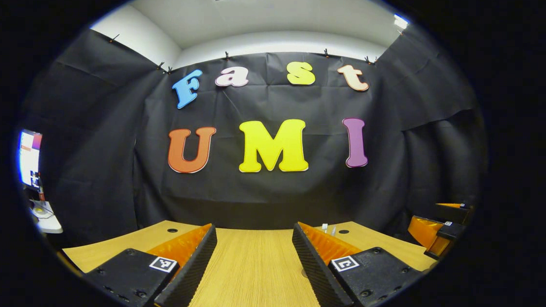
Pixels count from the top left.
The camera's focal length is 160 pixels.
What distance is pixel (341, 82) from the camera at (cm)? 68.3
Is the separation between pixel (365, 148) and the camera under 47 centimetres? No
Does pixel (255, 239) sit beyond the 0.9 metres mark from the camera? No
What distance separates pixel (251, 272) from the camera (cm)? 25.1
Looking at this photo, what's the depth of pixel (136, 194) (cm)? 51.0
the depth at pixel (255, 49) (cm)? 74.5
